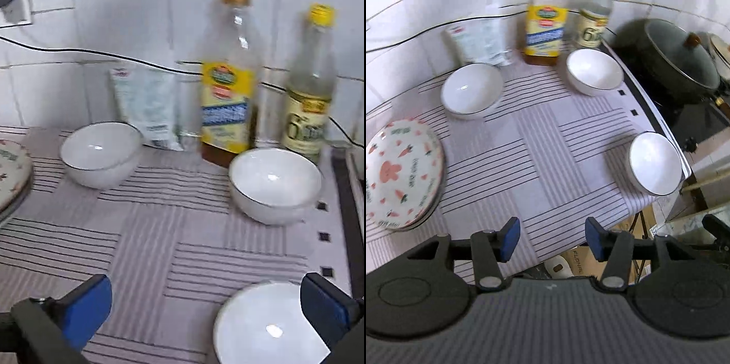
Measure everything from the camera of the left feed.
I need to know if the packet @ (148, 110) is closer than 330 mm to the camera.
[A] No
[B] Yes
[A]
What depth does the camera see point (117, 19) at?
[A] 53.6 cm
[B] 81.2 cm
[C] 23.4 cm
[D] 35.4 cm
[A]
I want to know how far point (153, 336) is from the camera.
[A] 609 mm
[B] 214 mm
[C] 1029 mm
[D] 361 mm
[D]
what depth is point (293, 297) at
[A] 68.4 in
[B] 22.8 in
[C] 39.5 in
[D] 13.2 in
[D]
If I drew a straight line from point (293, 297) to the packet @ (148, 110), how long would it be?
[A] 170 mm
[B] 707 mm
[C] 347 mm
[C]
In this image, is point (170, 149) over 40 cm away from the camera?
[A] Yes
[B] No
[A]
